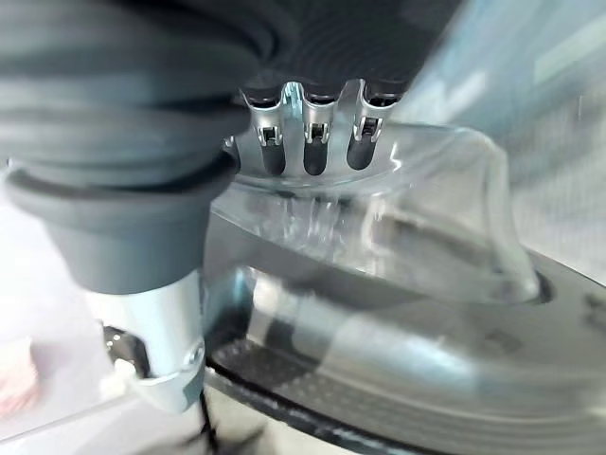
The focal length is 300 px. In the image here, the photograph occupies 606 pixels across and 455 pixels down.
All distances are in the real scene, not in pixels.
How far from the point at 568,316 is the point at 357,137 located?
0.471ft

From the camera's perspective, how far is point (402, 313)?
0.463 feet

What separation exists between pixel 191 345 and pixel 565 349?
0.667 ft

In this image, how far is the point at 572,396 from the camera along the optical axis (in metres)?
0.135

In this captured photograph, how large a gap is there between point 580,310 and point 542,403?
60 millimetres

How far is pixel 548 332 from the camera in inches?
5.62

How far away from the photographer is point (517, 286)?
0.174m

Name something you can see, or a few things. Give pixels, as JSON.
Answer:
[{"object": "door glass", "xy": [399, 218]}]

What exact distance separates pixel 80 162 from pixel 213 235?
4.74 inches

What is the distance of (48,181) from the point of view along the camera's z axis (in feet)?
0.140

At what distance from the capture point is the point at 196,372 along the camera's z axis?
2.73 inches

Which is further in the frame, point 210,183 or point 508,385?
point 508,385

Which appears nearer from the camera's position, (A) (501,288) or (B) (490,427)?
(B) (490,427)

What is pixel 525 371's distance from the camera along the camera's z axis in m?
0.147

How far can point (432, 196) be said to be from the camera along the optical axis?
241 millimetres

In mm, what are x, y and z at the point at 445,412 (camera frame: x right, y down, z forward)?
(70, 76, 133)

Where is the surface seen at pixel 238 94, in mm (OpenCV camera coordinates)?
(-8, -25, 51)

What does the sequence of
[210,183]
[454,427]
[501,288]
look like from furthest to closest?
[501,288] > [454,427] > [210,183]
